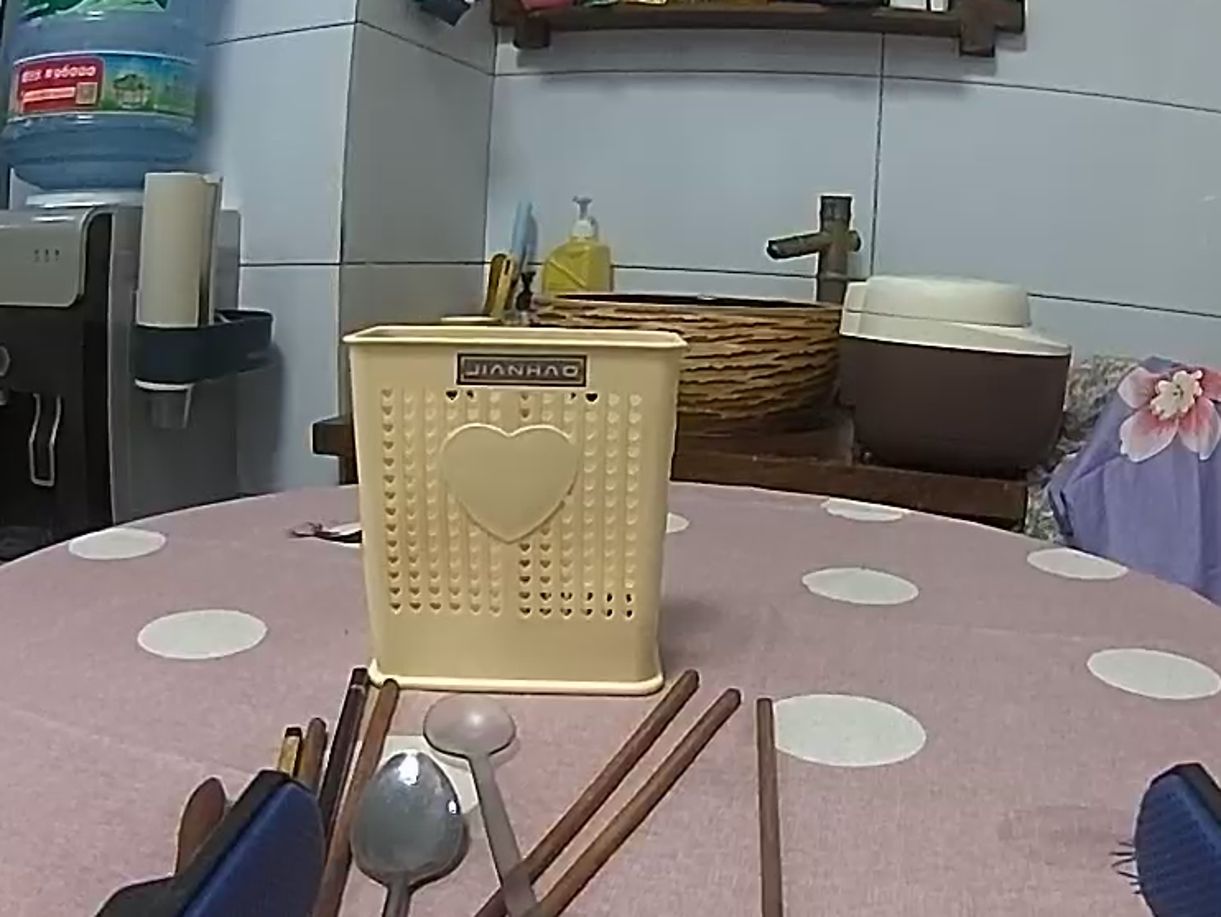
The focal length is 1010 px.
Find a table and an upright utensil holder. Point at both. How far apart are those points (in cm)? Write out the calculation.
Table: pixel (1055, 743), depth: about 40.4 cm
Upright utensil holder: pixel (515, 512), depth: about 41.6 cm
Offset in the image plane: about 24.7 cm
Depth offset = 41.6 - 40.4 = 1.2 cm
Total distance = sqrt(offset in the image plane^2 + depth offset^2) = sqrt(24.7^2 + 1.2^2) = 24.7 cm
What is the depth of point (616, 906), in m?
0.287
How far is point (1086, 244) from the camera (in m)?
1.337
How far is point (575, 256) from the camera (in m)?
1.411
